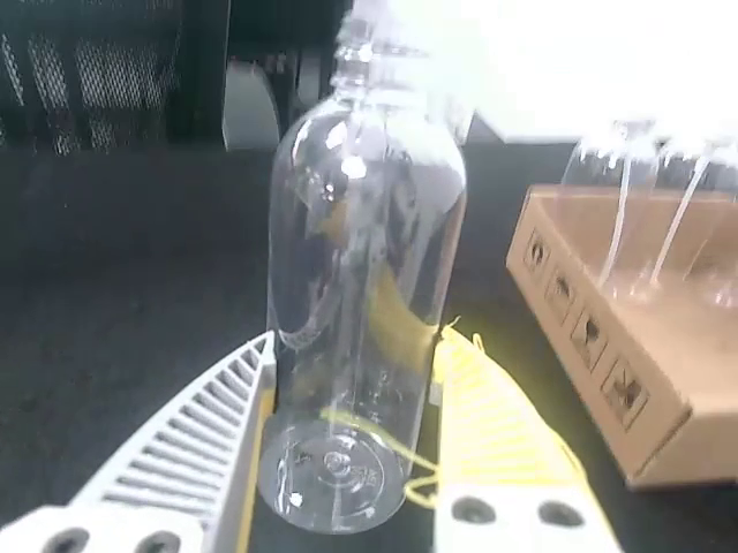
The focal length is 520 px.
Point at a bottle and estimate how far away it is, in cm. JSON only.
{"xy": [370, 181], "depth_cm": 10.2}
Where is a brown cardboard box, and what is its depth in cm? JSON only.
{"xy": [652, 368], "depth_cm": 21.7}
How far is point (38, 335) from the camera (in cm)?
29.3
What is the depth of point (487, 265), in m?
0.369
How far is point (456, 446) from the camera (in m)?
0.094
